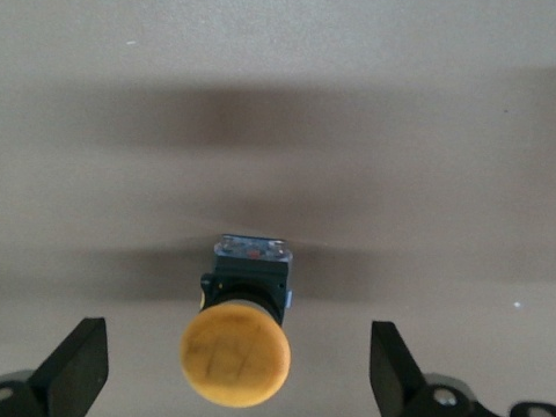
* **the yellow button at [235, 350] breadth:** 37 millimeters
